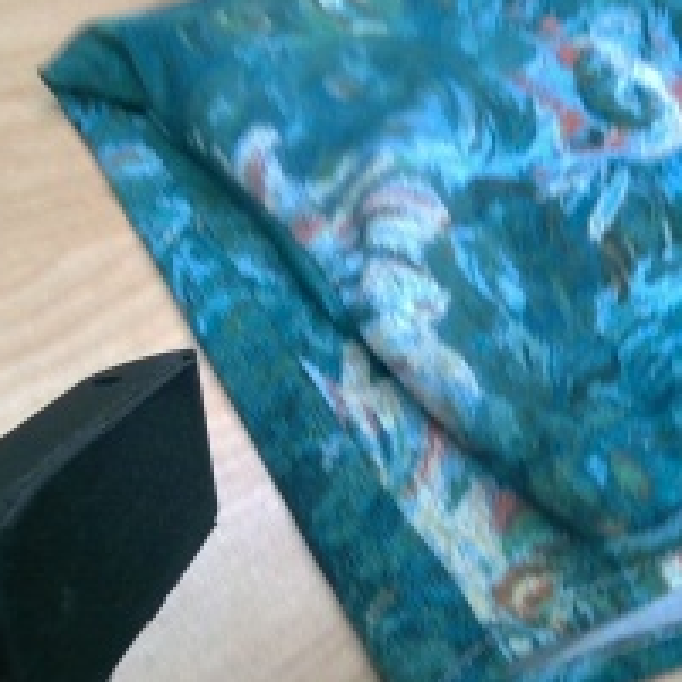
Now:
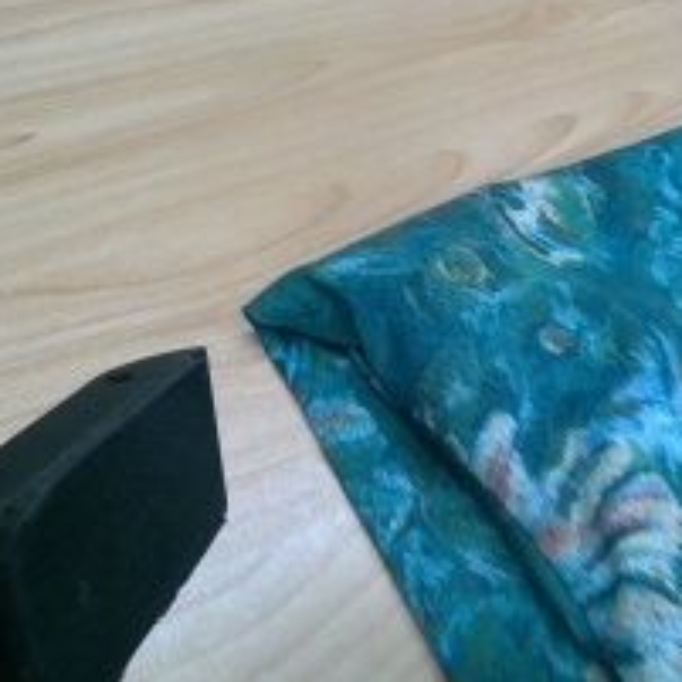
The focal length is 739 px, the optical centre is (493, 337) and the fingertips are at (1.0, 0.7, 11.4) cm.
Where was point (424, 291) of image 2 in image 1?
[198, 33]
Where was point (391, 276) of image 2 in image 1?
[167, 22]
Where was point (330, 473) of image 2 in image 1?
[118, 206]
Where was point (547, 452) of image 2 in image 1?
[316, 166]
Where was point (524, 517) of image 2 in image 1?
[279, 212]
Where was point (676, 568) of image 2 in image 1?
[426, 248]
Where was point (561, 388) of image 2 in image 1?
[342, 125]
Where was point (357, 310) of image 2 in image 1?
[135, 53]
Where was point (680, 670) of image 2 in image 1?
[413, 321]
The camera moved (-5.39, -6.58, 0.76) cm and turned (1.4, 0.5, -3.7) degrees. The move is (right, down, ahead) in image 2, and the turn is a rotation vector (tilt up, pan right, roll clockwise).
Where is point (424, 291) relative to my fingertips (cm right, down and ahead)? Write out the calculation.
Same point in image 1: (198, 33)
Lens distortion: small
With the camera's turn undone = (198, 33) rotated by (-1.4, -0.5, 3.7) degrees = (213, 35)
Shift in y = 35 - 291 = -256 px
Pixels from centre = 35 - 337 = -302 px
Depth = (focal length * move down - pixels from centre * move ahead) / shift = (739 * (-6.58) - (-302) * 0.76) / (-256) = (-4862.62 - (-229.52)) / (-256) = -4633.1 / (-256) = 18.1 cm
Right of the camera = (x - centre x) * depth / focal length = (424 - 493) * 18.1 / 739 = -1.7 cm
Down from the camera = (y - centre y) * depth / focal length = (291 - 337) * 18.1 / 739 = -1.1 cm
From the fingertips = (right, down, depth) - fingertips = (-1.7, -1.1, 18.1) - (1.0, 0.7, 11.4) = (-2.7, -1.8, 6.7) cm
Would the fingertips close on that exact spot? no
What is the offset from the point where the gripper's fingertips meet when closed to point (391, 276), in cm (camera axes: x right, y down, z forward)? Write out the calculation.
Same point in image 1: (167, 22)
Lens distortion: small
With the camera's turn undone = (167, 22) rotated by (-1.4, -0.5, 3.7) degrees = (183, 22)
Shift in y = 22 - 276 = -254 px
Pixels from centre = 22 - 337 = -315 px
Depth = (focal length * move down - pixels from centre * move ahead) / shift = (739 * (-6.58) - (-315) * 0.76) / (-254) = (-4862.62 - (-239.4)) / (-254) = -4623.22 / (-254) = 18.2 cm
Right of the camera = (x - centre x) * depth / focal length = (391 - 493) * 18.2 / 739 = -2.5 cm
Down from the camera = (y - centre y) * depth / focal length = (276 - 337) * 18.2 / 739 = -1.5 cm
From the fingertips = (right, down, depth) - fingertips = (-2.5, -1.5, 18.2) - (1.0, 0.7, 11.4) = (-3.5, -2.2, 6.8) cm
Would the fingertips close on that exact spot? no
